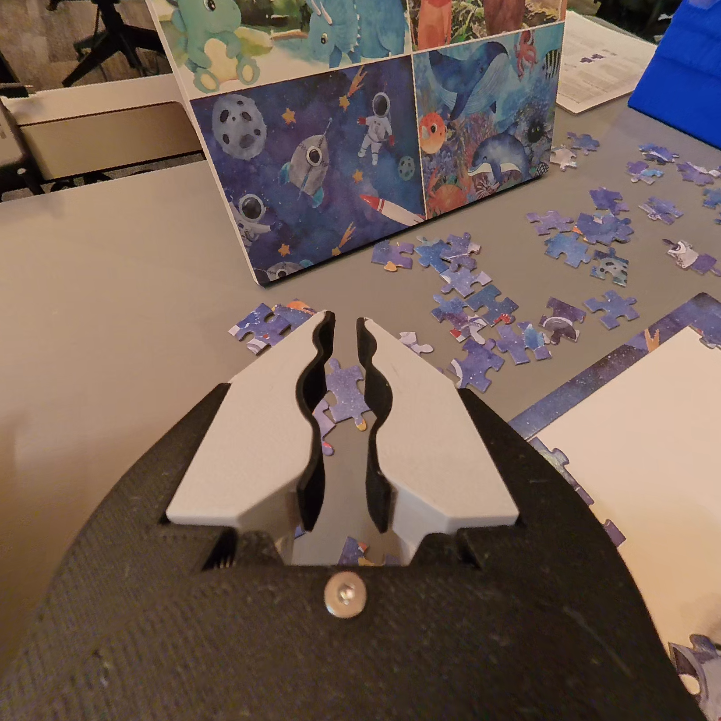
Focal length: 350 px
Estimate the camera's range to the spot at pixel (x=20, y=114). The depth of the spot at pixel (x=20, y=114) is 332 millimetres.
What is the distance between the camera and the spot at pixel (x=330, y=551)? Measured from the camera, the spot at pixel (x=330, y=551) is 175 millimetres away.
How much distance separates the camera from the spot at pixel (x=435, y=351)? The camera depth at the spot at pixel (x=435, y=351) is 238 millimetres.
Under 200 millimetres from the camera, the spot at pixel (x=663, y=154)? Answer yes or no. No
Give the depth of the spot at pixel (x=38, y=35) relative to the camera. The camera's distance to the spot at pixel (x=38, y=35) comes out to 1896 millimetres.
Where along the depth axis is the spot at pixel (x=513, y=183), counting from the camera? Seen from the camera, the spot at pixel (x=513, y=183) lies at a depth of 328 millimetres.
